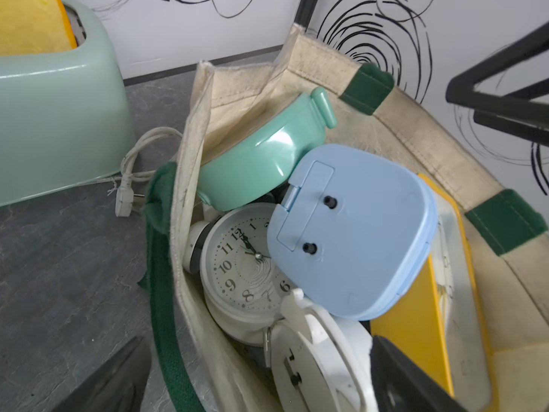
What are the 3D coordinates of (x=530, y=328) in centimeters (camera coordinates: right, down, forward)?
(18.2, 8.2, 19.3)

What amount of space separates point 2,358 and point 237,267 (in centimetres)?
24.7

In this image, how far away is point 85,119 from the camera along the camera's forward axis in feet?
0.841

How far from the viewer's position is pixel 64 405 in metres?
0.060

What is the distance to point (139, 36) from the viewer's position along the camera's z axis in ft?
1.428

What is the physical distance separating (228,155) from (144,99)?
1.167 ft

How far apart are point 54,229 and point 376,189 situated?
362 millimetres

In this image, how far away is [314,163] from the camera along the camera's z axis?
6.80 inches

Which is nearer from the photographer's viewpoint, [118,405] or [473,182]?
[118,405]

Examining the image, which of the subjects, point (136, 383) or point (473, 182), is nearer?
point (136, 383)

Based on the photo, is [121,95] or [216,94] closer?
[216,94]

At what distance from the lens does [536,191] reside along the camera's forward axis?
485 millimetres

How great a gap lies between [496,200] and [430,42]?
431mm

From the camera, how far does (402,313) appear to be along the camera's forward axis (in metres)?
0.164

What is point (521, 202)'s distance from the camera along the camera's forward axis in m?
0.202

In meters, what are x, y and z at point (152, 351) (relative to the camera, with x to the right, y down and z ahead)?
(-0.133, 0.149, 0.270)

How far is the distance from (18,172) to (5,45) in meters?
0.117

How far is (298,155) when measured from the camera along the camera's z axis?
189 millimetres

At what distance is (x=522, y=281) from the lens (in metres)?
0.200

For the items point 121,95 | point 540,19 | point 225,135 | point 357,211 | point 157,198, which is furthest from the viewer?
point 540,19

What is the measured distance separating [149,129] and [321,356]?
407mm

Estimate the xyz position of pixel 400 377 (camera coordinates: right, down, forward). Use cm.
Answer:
(3.6, 4.6, 7.6)

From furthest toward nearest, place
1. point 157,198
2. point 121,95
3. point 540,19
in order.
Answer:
point 540,19 > point 121,95 > point 157,198
